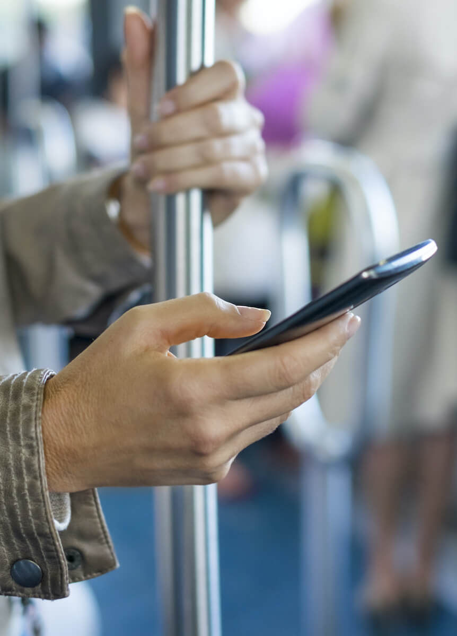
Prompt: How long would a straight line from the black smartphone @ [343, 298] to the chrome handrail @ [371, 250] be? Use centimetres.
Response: 60.8cm

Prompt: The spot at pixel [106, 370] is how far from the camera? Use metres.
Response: 0.572m

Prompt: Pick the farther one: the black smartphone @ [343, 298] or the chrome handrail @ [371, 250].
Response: The chrome handrail

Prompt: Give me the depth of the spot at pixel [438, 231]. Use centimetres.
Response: 148.4cm

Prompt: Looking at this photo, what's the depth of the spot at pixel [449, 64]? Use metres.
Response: 1.411m

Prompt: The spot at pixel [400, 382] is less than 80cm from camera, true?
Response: No

